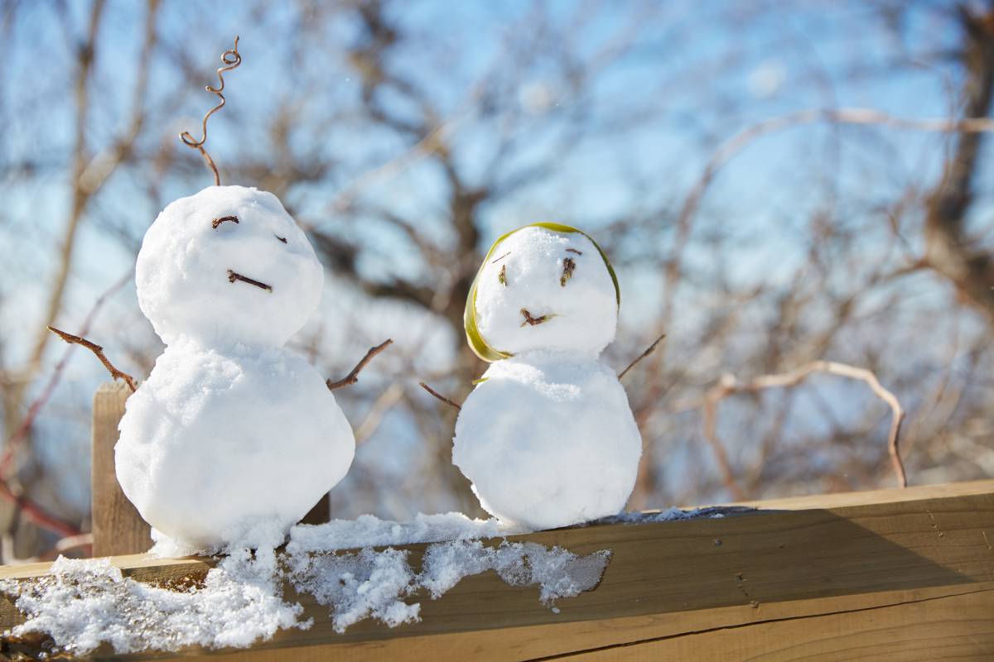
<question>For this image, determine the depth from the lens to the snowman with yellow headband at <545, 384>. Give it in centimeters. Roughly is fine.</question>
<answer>43 centimeters</answer>
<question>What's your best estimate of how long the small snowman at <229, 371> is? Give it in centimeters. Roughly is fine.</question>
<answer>19 centimeters</answer>
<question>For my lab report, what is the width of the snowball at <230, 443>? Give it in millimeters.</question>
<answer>88 millimeters</answer>
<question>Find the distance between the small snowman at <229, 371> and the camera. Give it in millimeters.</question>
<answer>390 millimeters</answer>
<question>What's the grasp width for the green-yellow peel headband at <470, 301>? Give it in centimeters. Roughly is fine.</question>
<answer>6 centimeters</answer>
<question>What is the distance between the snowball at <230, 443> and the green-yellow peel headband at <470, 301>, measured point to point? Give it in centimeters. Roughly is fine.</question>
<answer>13 centimeters</answer>
